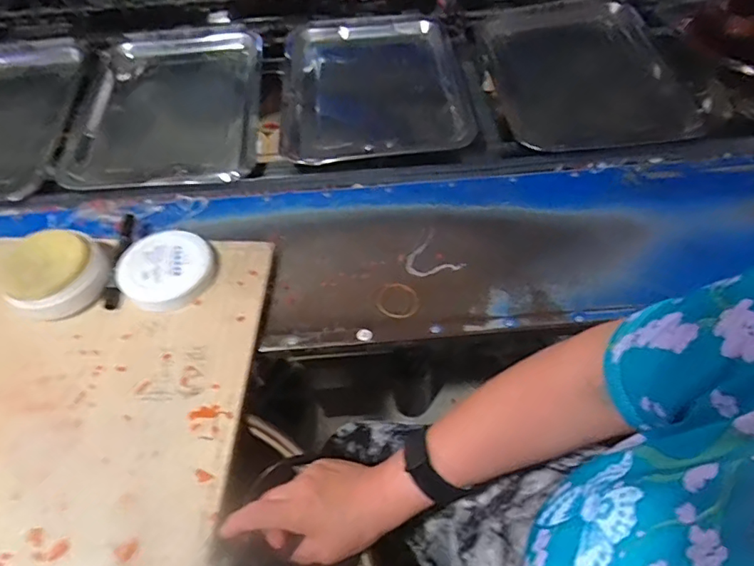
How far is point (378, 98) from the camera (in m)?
0.770
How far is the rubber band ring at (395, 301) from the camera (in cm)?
58.9
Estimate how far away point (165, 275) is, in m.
0.568
